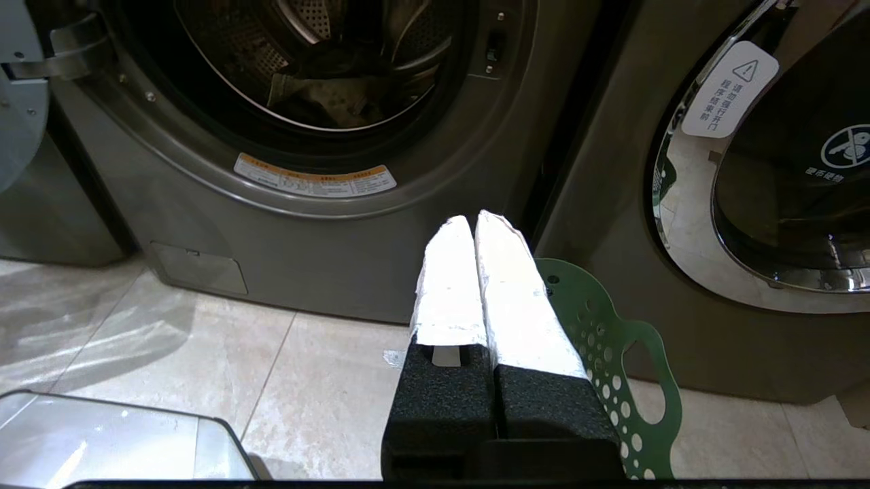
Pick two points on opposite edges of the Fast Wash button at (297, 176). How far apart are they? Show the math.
True span ~ 24.8 cm
Edge pixels: (234, 171), (395, 185)
Apparent span = sqrt((395 - 234)**2 + (185 - 171)**2) = 162 px
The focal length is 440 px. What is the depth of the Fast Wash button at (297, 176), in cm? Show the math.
Distance from the camera = focal length * true span / apparent span = 440 * 24.8 / 162 = 67.4 cm
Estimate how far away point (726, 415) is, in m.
0.877
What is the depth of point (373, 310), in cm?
86.6
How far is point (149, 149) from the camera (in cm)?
62.3
